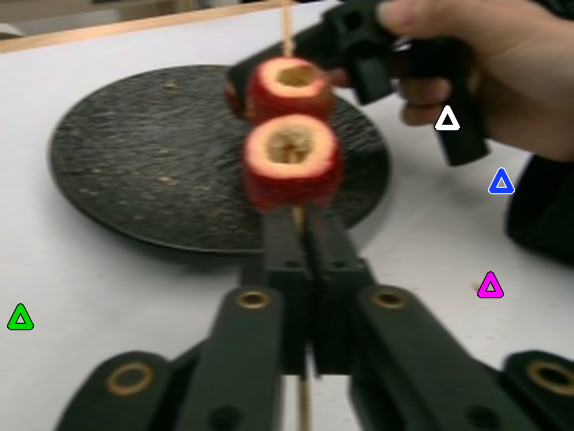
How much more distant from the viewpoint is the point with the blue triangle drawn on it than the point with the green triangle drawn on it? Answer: 132 mm
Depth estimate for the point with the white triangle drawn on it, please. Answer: 235 mm
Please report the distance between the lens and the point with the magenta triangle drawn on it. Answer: 213 mm
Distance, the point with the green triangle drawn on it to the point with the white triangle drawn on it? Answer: 244 mm
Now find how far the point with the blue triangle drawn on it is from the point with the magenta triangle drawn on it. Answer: 110 mm
